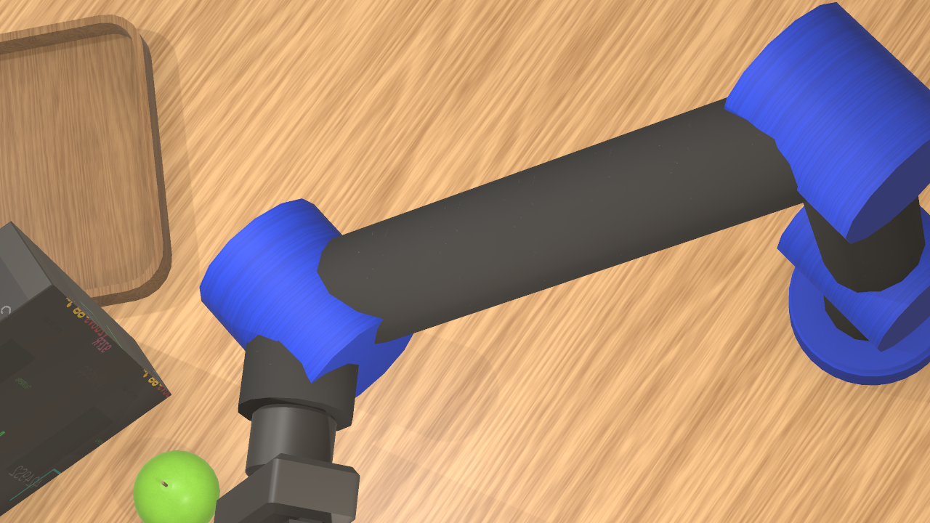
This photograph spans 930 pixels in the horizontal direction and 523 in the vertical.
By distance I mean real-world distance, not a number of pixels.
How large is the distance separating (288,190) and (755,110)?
639 millimetres

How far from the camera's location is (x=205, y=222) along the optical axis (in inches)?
73.29

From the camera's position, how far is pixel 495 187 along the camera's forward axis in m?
1.379

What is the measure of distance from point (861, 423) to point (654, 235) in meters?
0.463

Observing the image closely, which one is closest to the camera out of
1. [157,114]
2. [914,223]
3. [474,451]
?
[914,223]

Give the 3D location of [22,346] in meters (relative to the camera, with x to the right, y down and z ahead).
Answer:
(-0.302, 0.058, 1.585)

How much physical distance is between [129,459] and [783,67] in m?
0.734

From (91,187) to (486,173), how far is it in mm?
322

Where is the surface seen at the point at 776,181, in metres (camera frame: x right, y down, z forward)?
(0.175, -0.045, 1.305)

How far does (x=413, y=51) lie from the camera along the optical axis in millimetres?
1881

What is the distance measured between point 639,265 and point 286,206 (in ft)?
1.450

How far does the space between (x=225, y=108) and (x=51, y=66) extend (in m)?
0.154

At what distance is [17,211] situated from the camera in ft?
6.183

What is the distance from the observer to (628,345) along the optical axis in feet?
5.848

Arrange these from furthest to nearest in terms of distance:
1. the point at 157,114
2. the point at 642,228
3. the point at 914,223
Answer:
the point at 157,114 > the point at 914,223 > the point at 642,228

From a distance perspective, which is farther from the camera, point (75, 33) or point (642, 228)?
point (75, 33)

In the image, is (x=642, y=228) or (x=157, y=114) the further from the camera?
(x=157, y=114)

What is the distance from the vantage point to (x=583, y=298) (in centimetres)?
179.8

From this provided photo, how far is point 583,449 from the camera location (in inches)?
69.42

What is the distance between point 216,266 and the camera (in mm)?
1425

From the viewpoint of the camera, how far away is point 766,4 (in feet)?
6.069

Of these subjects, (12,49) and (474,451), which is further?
(12,49)

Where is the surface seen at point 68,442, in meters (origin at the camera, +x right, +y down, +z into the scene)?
(-0.303, 0.138, 1.773)
